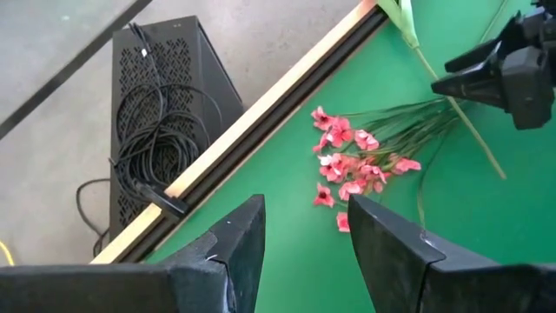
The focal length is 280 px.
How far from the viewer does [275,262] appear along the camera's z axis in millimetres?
333

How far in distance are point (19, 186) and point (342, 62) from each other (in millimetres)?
1743

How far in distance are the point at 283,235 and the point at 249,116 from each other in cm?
15.8

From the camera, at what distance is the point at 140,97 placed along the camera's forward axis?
72.7cm

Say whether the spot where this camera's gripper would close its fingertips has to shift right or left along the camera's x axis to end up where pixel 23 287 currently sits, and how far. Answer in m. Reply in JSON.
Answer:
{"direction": "left", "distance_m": 0.043}

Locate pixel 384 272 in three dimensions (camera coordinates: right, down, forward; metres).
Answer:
(0.028, 0.031, 0.076)

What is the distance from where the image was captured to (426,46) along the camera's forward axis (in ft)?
1.240

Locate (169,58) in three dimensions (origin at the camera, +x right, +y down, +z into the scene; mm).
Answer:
(-297, -268, 747)

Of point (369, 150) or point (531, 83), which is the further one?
point (369, 150)

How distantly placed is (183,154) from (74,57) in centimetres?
139.5

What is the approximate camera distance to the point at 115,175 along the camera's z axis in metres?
0.655

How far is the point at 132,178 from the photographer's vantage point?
648mm

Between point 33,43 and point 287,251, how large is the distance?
2.031 metres

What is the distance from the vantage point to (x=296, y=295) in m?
0.322

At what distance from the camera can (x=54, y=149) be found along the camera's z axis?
1.429 metres

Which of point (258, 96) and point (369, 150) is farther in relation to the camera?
point (258, 96)

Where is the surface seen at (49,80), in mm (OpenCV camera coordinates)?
(-1258, -428, 1514)

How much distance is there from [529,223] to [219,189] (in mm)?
364

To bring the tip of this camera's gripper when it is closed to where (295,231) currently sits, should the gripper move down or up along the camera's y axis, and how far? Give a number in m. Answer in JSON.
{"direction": "down", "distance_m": 0.068}

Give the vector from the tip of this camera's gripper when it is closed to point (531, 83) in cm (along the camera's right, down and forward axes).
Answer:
(17.2, -7.4, 9.3)

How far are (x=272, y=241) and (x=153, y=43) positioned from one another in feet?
2.251

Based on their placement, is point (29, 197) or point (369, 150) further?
point (29, 197)

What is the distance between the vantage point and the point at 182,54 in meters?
0.746

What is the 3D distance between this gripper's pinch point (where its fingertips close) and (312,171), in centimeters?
24.7

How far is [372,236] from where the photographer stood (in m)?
0.083

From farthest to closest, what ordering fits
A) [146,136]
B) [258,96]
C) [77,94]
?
1. [77,94]
2. [258,96]
3. [146,136]

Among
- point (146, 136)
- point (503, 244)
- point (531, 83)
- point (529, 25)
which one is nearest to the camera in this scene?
point (531, 83)
